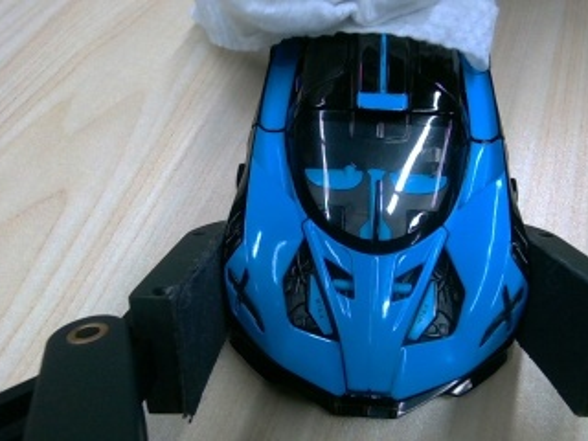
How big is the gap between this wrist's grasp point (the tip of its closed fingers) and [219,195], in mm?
45

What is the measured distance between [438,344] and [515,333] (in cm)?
1.8

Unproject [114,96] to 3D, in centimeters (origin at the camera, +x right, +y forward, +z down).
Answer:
(-6.1, 14.1, -4.2)

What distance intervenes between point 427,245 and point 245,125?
78mm

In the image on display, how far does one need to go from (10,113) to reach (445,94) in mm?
140

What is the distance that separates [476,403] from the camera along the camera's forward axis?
0.089m

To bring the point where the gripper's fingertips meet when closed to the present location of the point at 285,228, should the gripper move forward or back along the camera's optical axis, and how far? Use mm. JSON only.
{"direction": "back", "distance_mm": 31}

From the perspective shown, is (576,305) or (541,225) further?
(541,225)

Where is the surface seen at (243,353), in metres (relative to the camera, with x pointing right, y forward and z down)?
(-0.010, 0.084, 0.028)

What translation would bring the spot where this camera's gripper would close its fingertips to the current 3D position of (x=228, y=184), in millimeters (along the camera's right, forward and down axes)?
(-40, 10, -17)

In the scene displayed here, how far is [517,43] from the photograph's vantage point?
0.139m

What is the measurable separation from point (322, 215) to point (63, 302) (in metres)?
0.076

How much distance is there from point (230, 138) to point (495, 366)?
0.320ft

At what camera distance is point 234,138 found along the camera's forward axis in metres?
0.129

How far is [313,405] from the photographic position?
0.093 meters

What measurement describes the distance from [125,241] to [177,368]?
2.40 inches

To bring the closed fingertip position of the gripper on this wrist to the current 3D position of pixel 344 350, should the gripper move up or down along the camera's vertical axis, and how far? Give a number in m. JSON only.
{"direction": "down", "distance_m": 0.017}

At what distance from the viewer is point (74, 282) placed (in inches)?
4.41

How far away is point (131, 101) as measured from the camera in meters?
0.139

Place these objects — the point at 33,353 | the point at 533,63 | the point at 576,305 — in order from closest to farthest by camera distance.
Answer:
1. the point at 576,305
2. the point at 33,353
3. the point at 533,63

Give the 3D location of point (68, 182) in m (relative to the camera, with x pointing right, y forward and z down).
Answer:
(-0.068, 0.126, -0.011)

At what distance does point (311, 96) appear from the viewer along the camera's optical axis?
0.285 feet

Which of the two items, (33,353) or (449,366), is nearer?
(449,366)

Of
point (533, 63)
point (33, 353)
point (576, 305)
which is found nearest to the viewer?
point (576, 305)

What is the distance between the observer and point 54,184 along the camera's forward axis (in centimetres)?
12.7

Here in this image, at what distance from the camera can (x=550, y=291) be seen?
6.9cm

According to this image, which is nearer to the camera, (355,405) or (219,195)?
(355,405)
